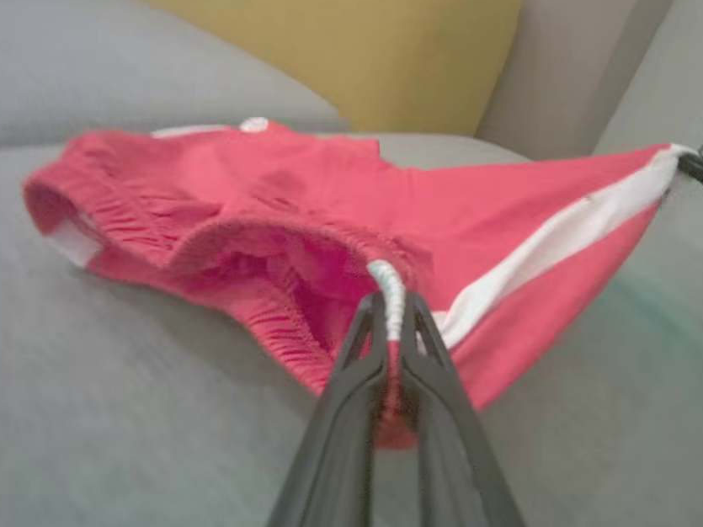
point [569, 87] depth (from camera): 77.3 centimeters
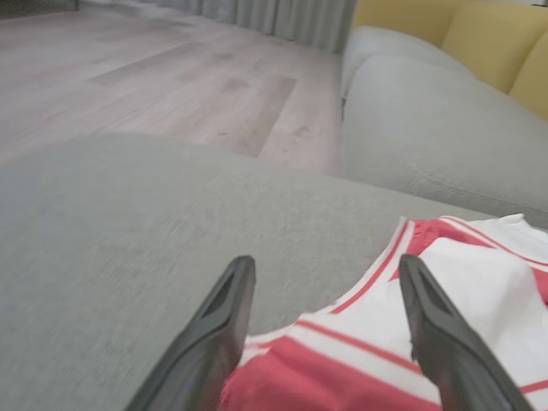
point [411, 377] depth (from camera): 14.0 centimeters
